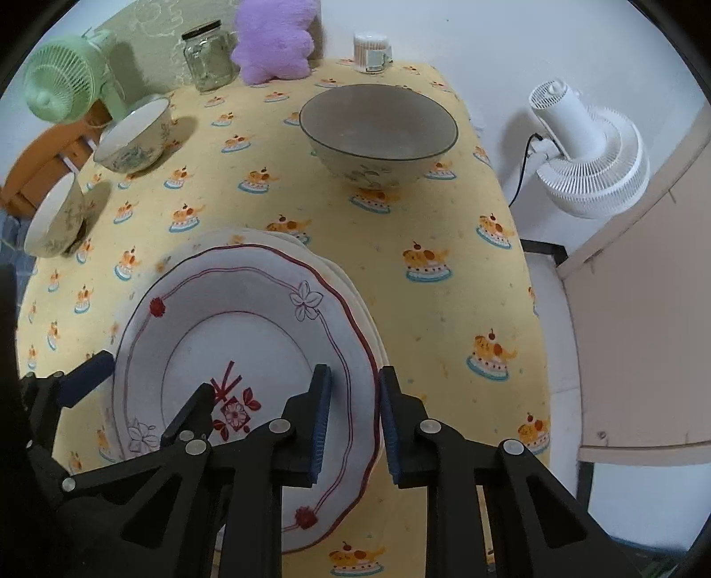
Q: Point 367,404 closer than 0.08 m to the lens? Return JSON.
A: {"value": false}
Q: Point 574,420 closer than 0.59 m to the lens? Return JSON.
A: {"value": false}
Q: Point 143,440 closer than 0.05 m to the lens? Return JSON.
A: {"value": false}
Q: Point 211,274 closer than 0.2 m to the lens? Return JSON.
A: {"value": true}
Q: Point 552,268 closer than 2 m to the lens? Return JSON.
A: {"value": true}
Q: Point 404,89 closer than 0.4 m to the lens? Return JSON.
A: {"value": true}
